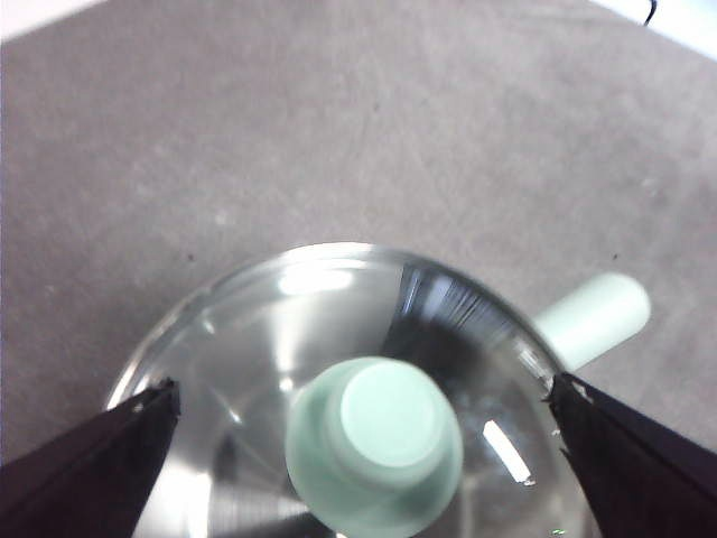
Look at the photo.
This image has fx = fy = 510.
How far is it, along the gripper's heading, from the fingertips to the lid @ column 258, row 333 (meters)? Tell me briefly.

0.049 m or so.

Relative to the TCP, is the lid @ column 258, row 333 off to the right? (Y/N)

N

